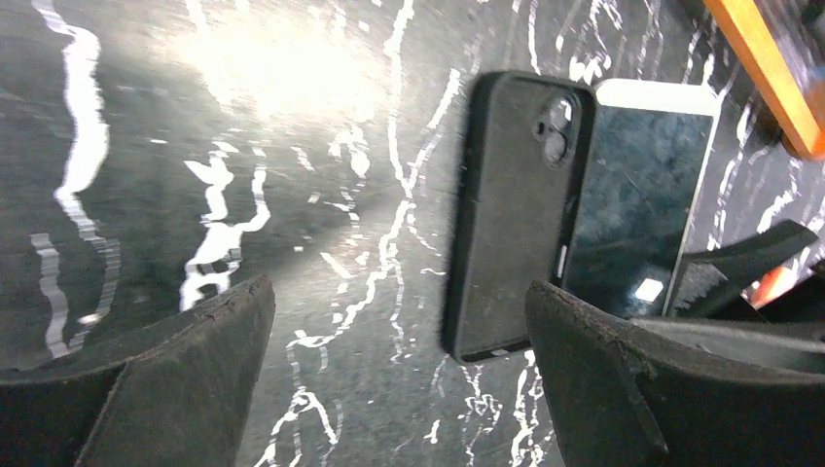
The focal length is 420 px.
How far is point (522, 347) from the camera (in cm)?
25.1
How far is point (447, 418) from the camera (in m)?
0.245
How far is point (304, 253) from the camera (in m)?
0.174
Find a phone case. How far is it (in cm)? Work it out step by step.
Location: (522, 175)
Edges: (493, 356), (538, 76)
Span in the image = sqrt((538 - 493)^2 + (356 - 76)^2) = 284 px
Actual span ≈ 15.3 cm
Distance from the camera = focal length * actual span / span in the image = 420 * 15.3 / 284 = 22.6 cm
